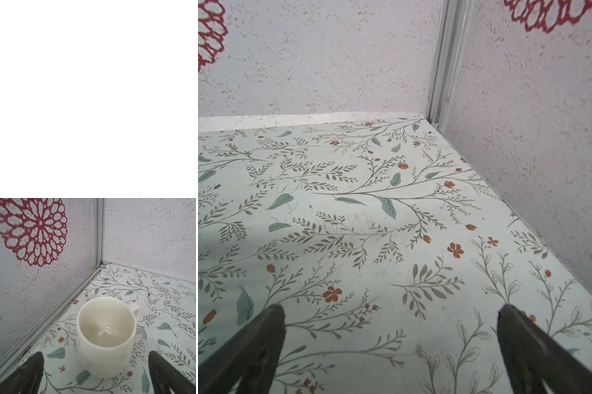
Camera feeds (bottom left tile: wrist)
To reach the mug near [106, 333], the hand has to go right.
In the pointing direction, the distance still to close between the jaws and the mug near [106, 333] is 3.9 in.
